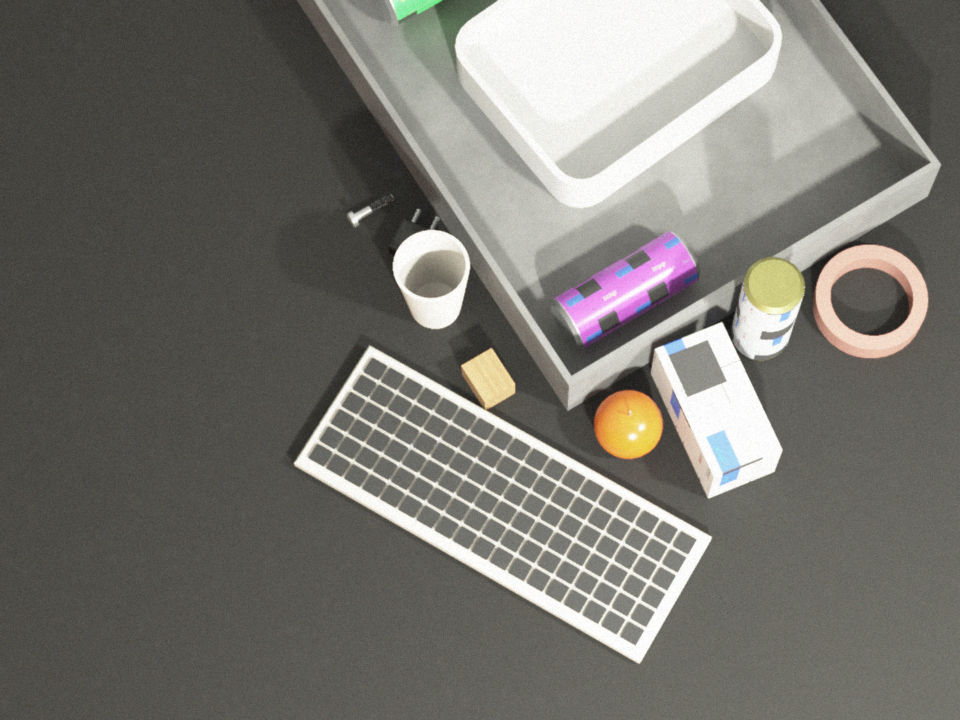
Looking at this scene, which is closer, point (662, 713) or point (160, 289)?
point (662, 713)

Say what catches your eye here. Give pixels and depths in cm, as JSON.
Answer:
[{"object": "can", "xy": [625, 290], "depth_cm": 210.3}, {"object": "bin", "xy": [610, 80], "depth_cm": 222.4}]

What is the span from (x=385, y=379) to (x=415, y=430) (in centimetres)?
5.6

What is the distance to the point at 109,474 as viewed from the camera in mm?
2114

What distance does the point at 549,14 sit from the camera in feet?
7.373

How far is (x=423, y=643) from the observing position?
2.059m

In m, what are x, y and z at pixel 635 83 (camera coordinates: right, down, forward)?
(0.149, -0.264, 2.222)

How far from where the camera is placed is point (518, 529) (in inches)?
81.62

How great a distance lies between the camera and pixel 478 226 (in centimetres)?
218.1

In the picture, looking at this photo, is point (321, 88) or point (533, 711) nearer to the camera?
point (533, 711)

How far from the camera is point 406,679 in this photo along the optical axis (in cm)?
204.9

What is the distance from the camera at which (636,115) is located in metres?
2.212

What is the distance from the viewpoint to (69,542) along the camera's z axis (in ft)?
6.870

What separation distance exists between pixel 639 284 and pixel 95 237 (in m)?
0.515

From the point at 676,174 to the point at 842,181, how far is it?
0.156 m

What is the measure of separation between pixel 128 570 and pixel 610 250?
0.532 meters

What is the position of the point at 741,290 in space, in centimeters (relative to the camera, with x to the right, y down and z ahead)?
(23.0, -6.1, 204.6)
